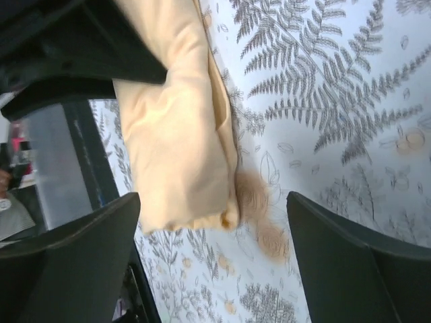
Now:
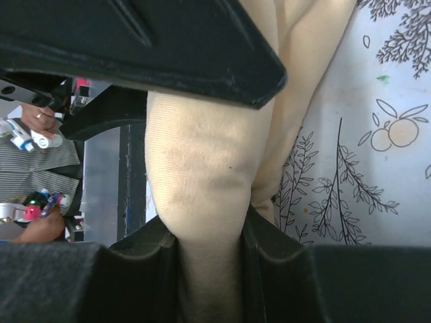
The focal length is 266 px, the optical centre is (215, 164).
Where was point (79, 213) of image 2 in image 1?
hidden
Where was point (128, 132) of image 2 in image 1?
[81, 139]
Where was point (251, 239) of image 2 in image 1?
on the gripper
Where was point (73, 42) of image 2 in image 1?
out of view
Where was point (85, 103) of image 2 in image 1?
[28, 157]
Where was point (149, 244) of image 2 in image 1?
on the gripper
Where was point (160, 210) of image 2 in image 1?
moved
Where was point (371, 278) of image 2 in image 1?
on the gripper
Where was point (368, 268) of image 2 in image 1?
on the gripper
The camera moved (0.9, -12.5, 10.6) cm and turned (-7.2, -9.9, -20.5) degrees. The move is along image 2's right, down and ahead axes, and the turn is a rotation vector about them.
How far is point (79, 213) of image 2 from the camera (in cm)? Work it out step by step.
In image 1: hidden, so can't triangulate
Depth ~ 92.2 cm
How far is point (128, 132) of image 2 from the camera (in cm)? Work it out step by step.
In image 1: (81, 139)
Lens distortion: small
Without the rotation = (81, 139) rotated by (7.2, 9.9, 20.5) degrees = (153, 72)
Disparity in y = 72 - 132 = -60 px
Pixels from centre = 72 - 164 = -92 px
Depth = (focal length * move down - pixels from centre * move ahead) / disparity = (266 * (-12.5) - (-92) * 10.6) / (-60) = (-3325 - (-975.2)) / (-60) = -2349.8 / (-60) = 39.2 cm
